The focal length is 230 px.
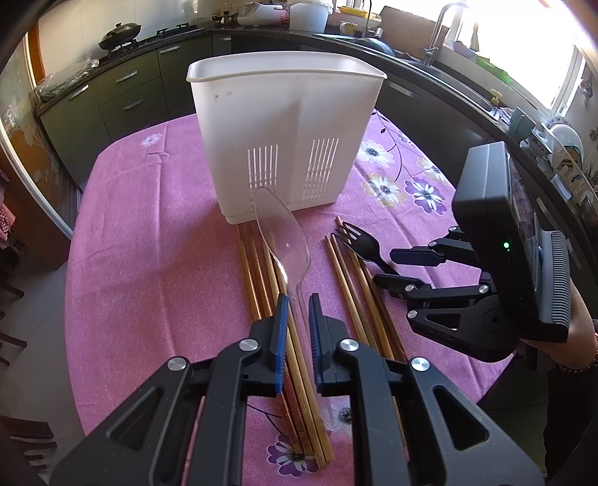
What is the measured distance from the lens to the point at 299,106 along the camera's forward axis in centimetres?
13.8

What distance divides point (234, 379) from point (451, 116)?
0.767 metres

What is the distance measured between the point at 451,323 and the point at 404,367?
0.085 m

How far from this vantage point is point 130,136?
0.323m

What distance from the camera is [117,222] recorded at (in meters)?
0.225

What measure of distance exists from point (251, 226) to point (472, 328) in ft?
0.711

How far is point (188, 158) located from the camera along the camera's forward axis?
0.289 metres

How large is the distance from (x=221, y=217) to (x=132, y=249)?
112mm

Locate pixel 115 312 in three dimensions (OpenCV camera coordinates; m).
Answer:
(-0.183, 0.068, 0.172)

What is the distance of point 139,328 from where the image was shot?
0.169 m

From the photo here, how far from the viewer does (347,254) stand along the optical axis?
231 mm

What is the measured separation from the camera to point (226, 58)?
131 millimetres

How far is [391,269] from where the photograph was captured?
22.0cm

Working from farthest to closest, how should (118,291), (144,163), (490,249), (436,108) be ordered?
(436,108), (144,163), (118,291), (490,249)

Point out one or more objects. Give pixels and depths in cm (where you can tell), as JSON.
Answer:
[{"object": "clear plastic spoon", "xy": [282, 232]}, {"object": "white utensil holder", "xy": [288, 123], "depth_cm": 14.8}]

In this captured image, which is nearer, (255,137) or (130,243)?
(255,137)

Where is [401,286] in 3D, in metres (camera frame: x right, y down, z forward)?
(0.090, 0.036, 0.182)

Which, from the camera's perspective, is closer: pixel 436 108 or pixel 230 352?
pixel 230 352
